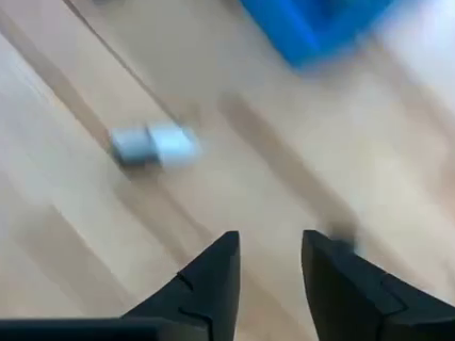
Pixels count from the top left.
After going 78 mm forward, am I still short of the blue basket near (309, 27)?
Yep.
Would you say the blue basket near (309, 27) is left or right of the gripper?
right
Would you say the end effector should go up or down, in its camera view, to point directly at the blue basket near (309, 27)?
up
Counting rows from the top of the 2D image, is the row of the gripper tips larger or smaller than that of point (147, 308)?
Smaller.
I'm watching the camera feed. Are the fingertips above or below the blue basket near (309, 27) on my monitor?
Below.
